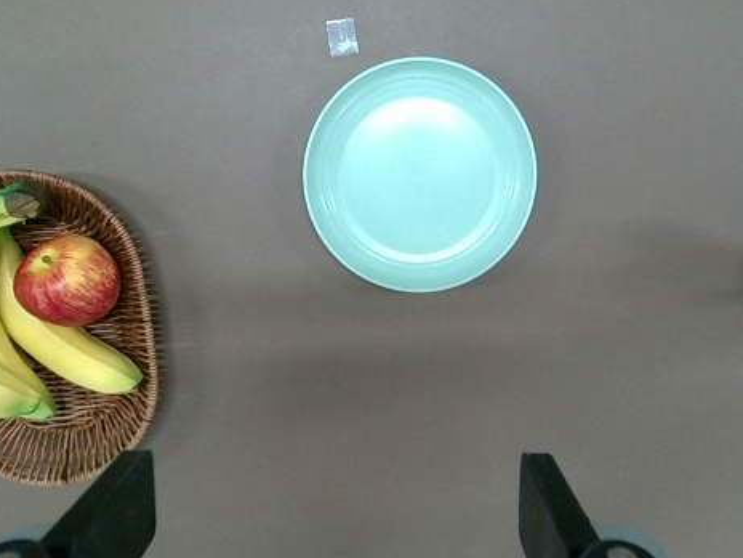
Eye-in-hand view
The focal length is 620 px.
1. If the hand sits mid-frame, which side of it, left or right, has more room to spare because of the red-yellow apple?
right
2. To push the red-yellow apple off the nearer of the photo's left and right edges, which side of it do I poke, left or right?
right
